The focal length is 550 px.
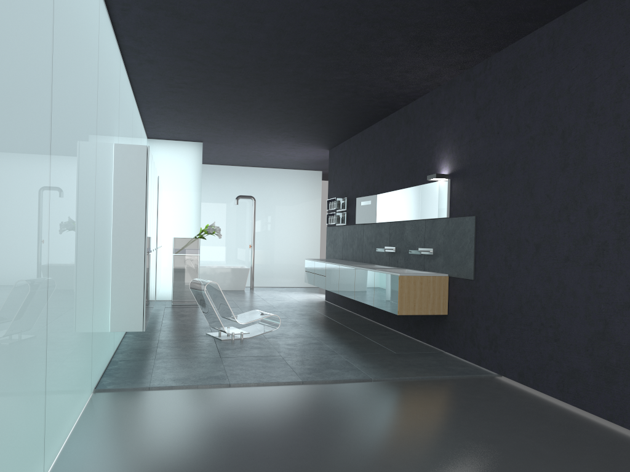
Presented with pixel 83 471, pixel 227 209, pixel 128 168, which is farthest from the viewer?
pixel 227 209

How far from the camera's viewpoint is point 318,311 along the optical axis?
11.5m

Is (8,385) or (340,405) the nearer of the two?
(8,385)

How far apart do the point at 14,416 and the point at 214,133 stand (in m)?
9.85

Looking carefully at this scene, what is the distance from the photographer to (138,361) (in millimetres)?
6520

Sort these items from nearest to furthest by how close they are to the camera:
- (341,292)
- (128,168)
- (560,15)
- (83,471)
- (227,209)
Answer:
(83,471) < (560,15) < (128,168) < (341,292) < (227,209)

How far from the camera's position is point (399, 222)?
918 centimetres

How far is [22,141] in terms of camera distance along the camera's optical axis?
2.70 meters

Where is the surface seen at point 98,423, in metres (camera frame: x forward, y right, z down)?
(4.38, -1.74, 1.41)

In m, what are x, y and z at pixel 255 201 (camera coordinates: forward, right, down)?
(16.36, -1.80, -1.38)

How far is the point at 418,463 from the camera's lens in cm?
374

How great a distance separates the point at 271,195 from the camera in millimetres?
17241

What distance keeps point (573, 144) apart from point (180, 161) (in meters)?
9.55

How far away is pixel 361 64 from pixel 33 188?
505 centimetres

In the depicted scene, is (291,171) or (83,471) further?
(291,171)

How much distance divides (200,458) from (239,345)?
391cm

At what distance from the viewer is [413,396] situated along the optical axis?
5.40 metres

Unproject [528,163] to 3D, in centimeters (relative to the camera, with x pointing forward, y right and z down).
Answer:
(586, 229, -90)

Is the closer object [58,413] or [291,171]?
[58,413]

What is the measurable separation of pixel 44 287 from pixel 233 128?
8.56 metres

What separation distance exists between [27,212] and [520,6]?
185 inches

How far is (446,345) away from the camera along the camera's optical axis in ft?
24.7

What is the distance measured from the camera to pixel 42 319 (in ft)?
10.4
